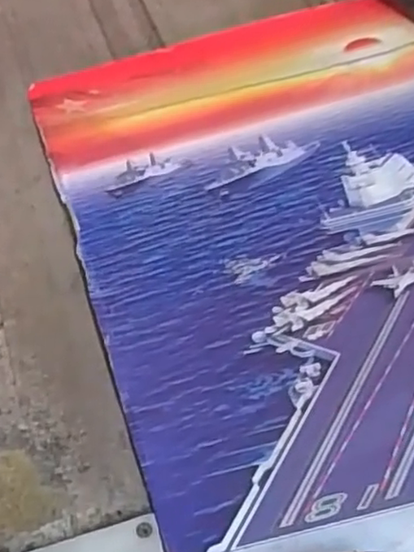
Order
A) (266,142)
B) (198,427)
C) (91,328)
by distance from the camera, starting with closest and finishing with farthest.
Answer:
(198,427) < (91,328) < (266,142)

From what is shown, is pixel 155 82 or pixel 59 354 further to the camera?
pixel 155 82

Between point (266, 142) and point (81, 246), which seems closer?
point (81, 246)

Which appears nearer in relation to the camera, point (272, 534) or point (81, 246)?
point (272, 534)

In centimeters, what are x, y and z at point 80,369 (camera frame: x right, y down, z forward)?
(-7.1, 5.2, 35.5)

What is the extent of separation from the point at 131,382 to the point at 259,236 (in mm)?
126

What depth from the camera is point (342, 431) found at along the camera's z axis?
33.4 centimetres

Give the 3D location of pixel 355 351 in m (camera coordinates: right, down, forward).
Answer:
(0.083, 0.042, 0.358)

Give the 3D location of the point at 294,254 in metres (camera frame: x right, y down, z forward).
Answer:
(0.054, -0.013, 0.397)

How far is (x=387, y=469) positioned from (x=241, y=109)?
267 mm

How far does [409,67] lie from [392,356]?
0.246 metres

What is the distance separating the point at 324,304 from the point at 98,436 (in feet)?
0.490

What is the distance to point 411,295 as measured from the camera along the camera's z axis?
380 millimetres

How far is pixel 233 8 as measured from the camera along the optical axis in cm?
55.5

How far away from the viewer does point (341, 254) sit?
39.8 cm

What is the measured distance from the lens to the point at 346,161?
438 mm

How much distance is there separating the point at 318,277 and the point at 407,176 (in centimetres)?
10.4

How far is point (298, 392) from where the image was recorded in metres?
0.346

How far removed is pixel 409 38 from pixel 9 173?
32.0 centimetres

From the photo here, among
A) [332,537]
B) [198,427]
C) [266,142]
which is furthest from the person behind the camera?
[266,142]

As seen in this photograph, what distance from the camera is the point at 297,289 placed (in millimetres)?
383

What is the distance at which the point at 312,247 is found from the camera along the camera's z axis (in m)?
0.400

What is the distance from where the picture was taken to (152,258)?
1.300ft
